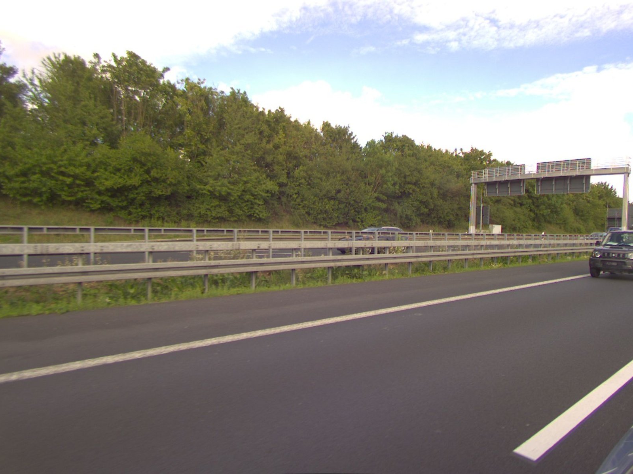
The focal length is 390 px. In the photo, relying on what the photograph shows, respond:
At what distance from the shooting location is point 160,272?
28.7 ft

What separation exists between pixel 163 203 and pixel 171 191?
1.16 meters

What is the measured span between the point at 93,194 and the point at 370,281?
2236cm

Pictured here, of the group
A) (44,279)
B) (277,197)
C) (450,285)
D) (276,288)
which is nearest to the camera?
(44,279)

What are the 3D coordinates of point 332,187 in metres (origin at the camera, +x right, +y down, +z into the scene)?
(1.53, -4.58, 37.85)

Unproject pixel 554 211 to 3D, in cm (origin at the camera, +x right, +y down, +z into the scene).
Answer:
(4307, -439, 6963)

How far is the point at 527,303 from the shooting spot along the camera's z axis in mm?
8214

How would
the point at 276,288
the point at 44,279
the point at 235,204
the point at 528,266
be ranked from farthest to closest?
1. the point at 235,204
2. the point at 528,266
3. the point at 276,288
4. the point at 44,279

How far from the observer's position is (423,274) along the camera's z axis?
44.4ft

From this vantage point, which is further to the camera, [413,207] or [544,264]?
[413,207]

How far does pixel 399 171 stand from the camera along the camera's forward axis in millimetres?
46222

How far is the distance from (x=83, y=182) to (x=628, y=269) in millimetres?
32377

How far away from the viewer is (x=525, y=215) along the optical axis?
6518 cm

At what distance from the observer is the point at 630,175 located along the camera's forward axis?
3655 cm

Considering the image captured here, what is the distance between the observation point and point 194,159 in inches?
1319

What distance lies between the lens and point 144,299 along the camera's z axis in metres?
8.63

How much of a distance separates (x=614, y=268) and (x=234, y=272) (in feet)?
41.9

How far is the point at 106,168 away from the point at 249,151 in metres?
10.5

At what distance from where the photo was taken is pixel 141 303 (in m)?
7.87

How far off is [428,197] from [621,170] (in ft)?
61.7

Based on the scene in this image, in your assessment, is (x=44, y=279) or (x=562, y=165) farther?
(x=562, y=165)

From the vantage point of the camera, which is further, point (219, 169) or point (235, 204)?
point (235, 204)

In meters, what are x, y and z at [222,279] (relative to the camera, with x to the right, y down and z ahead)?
(-2.71, 1.19, 11.52)
